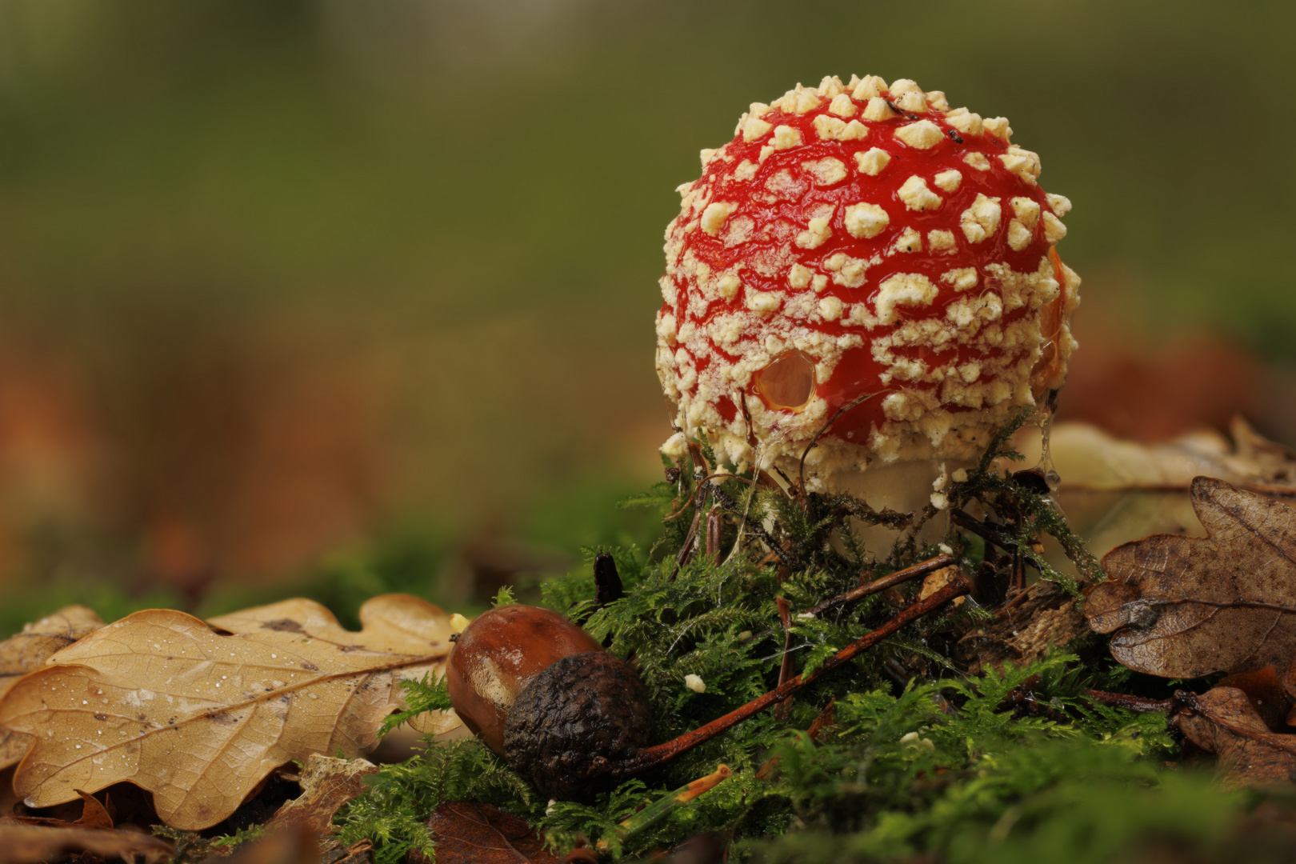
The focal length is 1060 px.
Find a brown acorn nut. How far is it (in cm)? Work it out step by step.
Pixel: (506, 662)
Endpoints: (457, 713), (558, 613)
Span in the image = √((558 − 457)² + (713 − 613)²) = 142 px
Real span ≈ 1.4 cm
Depth = focal length × real span / span in the image = 1060 × 1.4 / 142 = 10.5 cm
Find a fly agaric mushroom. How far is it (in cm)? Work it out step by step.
Pixel: (863, 286)
Endpoints: (673, 399), (1038, 186)
Span in the image = √((1038 − 673)² + (399 − 186)²) = 423 px
Real span ≈ 4.3 cm
Depth = focal length × real span / span in the image = 1060 × 4.3 / 423 = 10.8 cm
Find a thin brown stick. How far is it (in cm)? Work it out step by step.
Pixel: (791, 686)
Endpoints: (614, 776), (970, 585)
Span in the image = √((970 − 614)² + (776 − 585)²) = 404 px
Real span ≈ 3.6 cm
Depth = focal length × real span / span in the image = 1060 × 3.6 / 404 = 9.4 cm
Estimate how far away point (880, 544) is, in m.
0.118
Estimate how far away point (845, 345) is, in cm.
10.4
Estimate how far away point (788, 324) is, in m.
0.105
